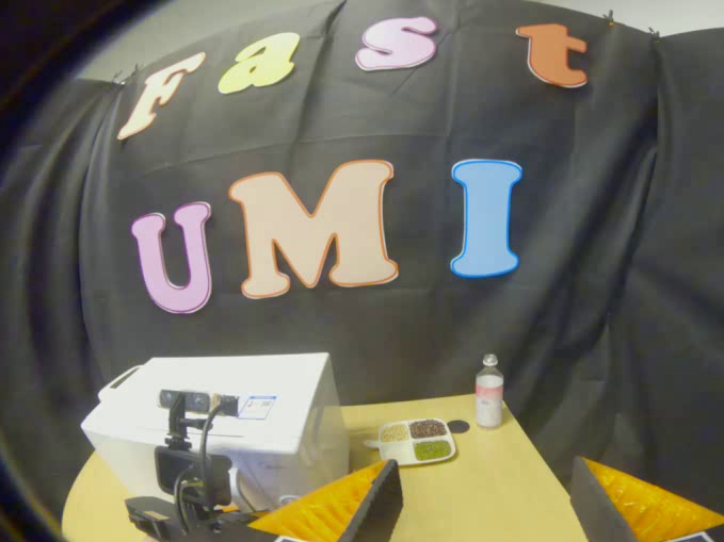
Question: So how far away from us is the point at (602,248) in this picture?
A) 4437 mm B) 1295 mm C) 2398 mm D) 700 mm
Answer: D) 700 mm

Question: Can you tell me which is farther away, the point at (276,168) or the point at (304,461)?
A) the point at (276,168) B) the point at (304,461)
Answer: A) the point at (276,168)

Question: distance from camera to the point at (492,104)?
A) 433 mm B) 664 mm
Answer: B) 664 mm

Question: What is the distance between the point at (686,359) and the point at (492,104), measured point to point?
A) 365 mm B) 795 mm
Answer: B) 795 mm

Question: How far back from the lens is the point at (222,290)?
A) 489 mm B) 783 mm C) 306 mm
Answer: B) 783 mm

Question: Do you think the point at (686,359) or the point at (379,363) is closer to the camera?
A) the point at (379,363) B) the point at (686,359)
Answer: B) the point at (686,359)

